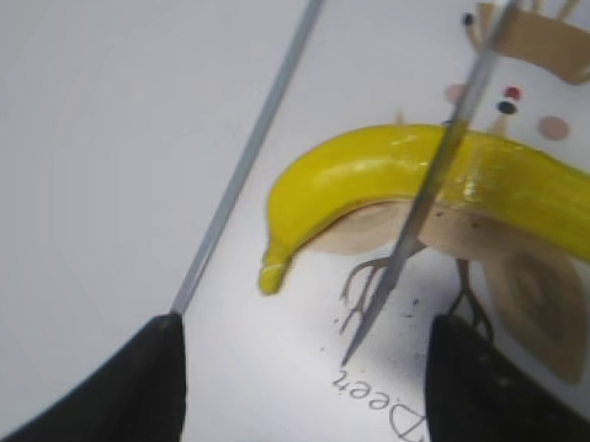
The z-distance from the camera to the spot at pixel (62, 245) is 337 mm.
The Euclidean distance from the spot at pixel (40, 164) to the spot at pixel (499, 181) measures 250 mm.
The spot at pixel (78, 127) and the spot at pixel (239, 369) are 163 mm apart.
The segment joining the spot at pixel (248, 10) and the spot at pixel (184, 285) has a length of 148 mm.
